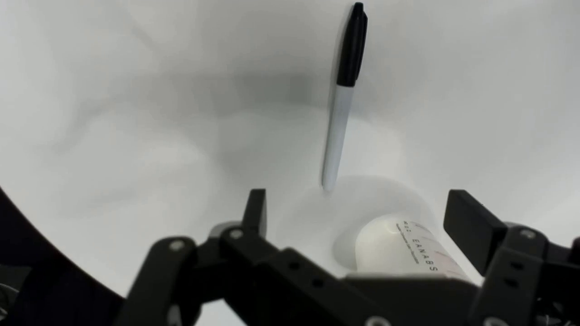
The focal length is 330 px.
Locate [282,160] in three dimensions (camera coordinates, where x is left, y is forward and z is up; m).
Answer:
(0.009, 0.272, 0.003)

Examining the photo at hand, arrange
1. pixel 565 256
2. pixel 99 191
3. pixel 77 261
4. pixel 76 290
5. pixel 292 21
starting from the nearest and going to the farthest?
pixel 565 256 → pixel 292 21 → pixel 99 191 → pixel 77 261 → pixel 76 290

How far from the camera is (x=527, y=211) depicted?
28.5 cm

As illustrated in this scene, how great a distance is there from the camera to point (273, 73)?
0.25m

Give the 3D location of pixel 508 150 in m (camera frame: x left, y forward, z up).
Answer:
(-0.172, 0.265, 0.011)

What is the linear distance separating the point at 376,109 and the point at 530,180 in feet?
0.47

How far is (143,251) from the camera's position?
0.31m

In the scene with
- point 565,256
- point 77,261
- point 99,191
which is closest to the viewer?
point 565,256

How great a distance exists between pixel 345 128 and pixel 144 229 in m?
0.20

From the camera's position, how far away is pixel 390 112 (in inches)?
10.07

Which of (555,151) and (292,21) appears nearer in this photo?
(292,21)

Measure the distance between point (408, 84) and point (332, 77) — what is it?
0.06 meters

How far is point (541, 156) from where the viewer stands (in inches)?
10.47

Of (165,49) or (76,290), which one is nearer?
(165,49)

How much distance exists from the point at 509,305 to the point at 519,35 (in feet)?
0.75

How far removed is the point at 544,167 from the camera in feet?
0.89

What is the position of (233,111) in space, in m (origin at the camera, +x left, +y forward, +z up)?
(0.046, 0.257, 0.041)

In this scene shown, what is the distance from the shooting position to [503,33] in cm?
23.2

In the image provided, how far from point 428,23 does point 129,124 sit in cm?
23.5

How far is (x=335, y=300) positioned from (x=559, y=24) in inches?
10.40

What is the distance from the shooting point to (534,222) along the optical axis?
0.29 meters

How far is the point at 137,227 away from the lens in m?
0.30

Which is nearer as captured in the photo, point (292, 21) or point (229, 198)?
point (292, 21)
